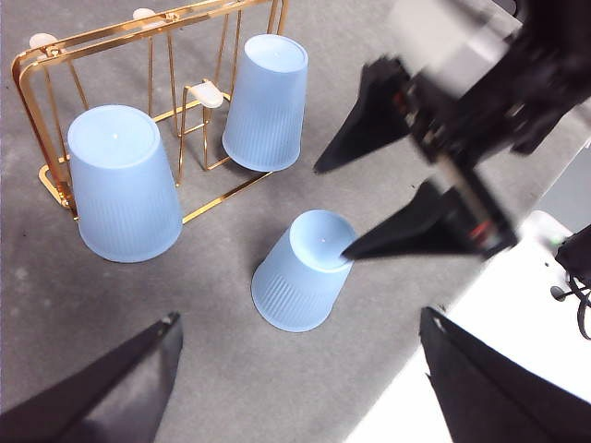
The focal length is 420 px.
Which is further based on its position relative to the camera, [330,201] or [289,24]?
[289,24]

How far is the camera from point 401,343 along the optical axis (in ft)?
1.369

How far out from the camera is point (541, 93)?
0.203 metres

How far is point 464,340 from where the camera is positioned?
0.100 meters

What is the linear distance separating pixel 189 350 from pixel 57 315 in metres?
0.112

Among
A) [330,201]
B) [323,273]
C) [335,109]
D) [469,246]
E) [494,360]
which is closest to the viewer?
[494,360]

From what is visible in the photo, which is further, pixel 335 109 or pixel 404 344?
pixel 335 109

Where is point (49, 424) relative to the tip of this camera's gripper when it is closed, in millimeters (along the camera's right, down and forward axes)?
(-44, 5, -52)

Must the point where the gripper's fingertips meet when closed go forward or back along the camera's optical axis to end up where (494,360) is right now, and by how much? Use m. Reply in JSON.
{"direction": "back", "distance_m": 0.033}

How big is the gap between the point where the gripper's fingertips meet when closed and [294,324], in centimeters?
26.6

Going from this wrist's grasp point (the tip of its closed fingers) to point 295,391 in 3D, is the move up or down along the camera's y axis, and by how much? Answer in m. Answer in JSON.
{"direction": "down", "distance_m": 0.120}

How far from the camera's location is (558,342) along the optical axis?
0.462 m

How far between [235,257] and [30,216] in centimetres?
19.0

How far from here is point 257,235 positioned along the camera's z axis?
43.8cm

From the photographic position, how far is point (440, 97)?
22.7 centimetres

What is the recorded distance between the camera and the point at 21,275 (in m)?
0.360

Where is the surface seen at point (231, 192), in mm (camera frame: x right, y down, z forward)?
(-77, -32, 455)

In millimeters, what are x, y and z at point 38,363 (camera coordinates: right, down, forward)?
(-207, 111, 330)

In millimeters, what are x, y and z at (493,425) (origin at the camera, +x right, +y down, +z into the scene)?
(38, 41, 84)

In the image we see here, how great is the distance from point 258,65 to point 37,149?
0.246 meters

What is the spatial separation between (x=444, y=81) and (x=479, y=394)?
0.171 metres

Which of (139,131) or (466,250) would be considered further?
(139,131)

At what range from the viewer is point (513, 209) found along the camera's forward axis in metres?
0.555

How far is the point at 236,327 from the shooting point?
385 mm

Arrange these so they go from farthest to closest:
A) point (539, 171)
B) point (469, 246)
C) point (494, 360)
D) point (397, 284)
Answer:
point (539, 171) → point (397, 284) → point (469, 246) → point (494, 360)

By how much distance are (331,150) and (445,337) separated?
206 mm
